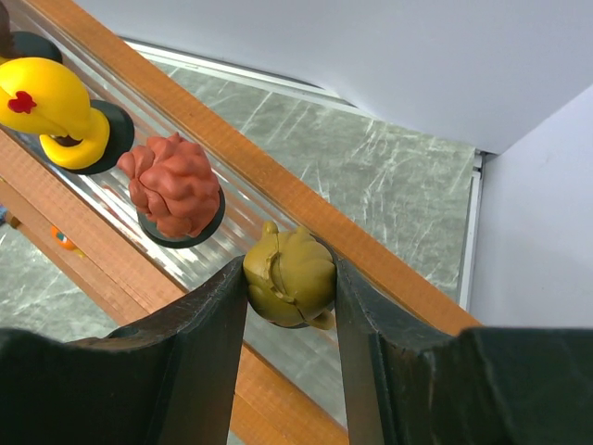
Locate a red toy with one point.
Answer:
(173,184)

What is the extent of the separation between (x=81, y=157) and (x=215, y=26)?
0.417 metres

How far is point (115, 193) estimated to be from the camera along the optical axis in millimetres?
198

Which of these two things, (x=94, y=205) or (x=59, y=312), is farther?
(x=59, y=312)

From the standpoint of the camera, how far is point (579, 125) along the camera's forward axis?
1.327 ft

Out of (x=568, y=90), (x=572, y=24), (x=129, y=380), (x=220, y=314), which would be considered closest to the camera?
(x=129, y=380)

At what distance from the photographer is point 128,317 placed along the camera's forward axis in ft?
0.999

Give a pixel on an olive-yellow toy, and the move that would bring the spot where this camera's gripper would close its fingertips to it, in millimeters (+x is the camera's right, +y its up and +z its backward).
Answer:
(289, 276), offset (1, 1, 35)

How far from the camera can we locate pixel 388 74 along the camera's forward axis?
1.621 ft

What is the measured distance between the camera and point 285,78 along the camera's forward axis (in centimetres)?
57.4

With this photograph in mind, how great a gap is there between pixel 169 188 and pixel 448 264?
44.4cm

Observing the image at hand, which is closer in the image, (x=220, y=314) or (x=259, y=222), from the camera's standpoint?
(x=220, y=314)

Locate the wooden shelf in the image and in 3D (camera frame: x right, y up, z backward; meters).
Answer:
(278, 171), at (-0.014, 0.028, -0.207)

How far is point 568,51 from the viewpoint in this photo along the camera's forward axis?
1.231 ft

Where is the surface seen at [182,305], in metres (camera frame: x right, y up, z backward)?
(-0.031, -0.022, -0.093)

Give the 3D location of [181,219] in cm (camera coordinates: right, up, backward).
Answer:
(-5.1, 0.1, -15.2)

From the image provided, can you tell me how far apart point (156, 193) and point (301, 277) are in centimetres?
7.3

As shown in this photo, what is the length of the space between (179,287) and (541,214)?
430 millimetres

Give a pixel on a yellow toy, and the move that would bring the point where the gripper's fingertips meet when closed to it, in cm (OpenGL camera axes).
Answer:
(51, 109), offset (-10.3, 6.6, -0.5)

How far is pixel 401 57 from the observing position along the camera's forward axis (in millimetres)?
458

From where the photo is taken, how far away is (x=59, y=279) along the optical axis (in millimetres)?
462
